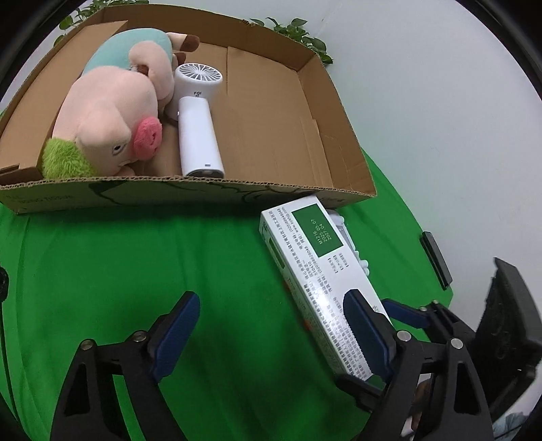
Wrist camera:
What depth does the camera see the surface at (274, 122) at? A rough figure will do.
I'd say 33 centimeters.
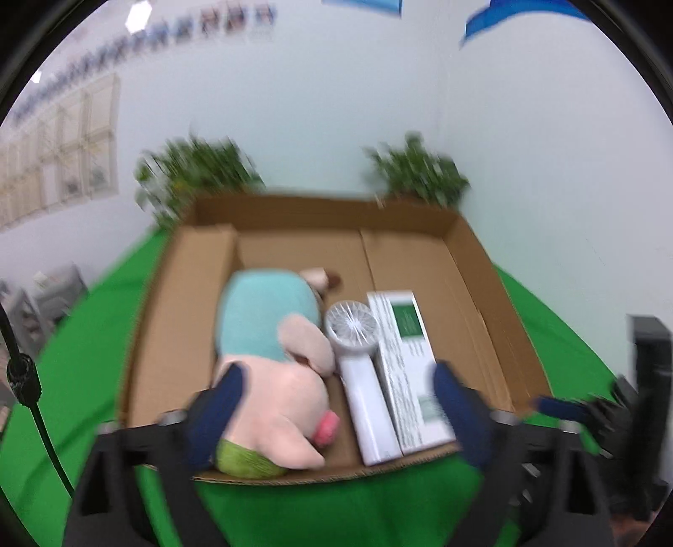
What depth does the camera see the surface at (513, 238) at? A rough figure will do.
I'd say 82 centimeters.
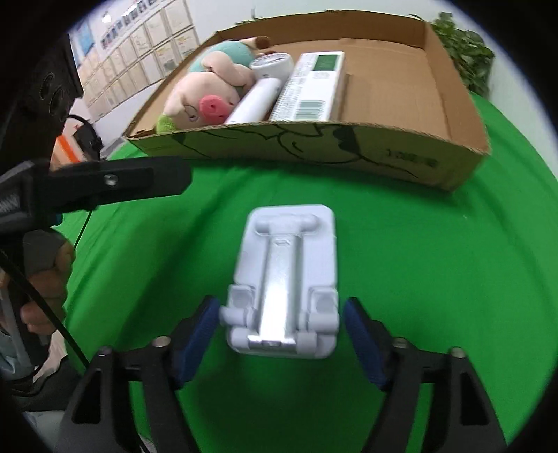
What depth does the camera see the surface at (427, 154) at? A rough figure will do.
I'd say 13 centimeters.
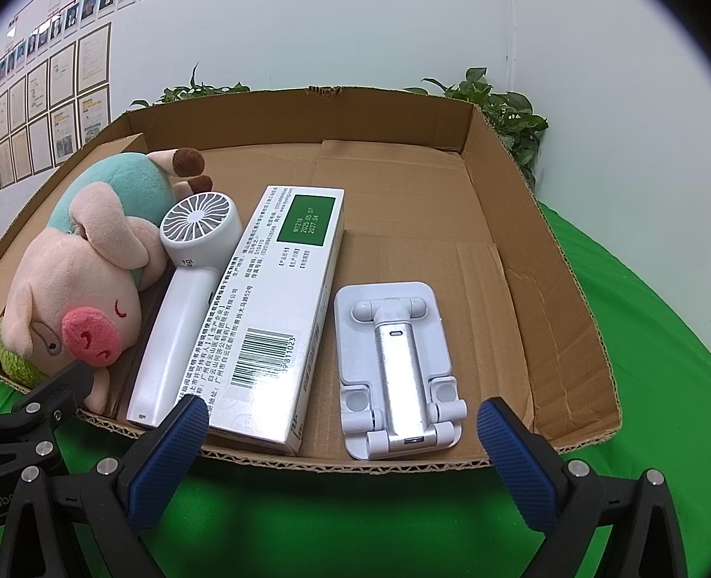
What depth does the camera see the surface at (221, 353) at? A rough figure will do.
I'd say 19 centimeters.
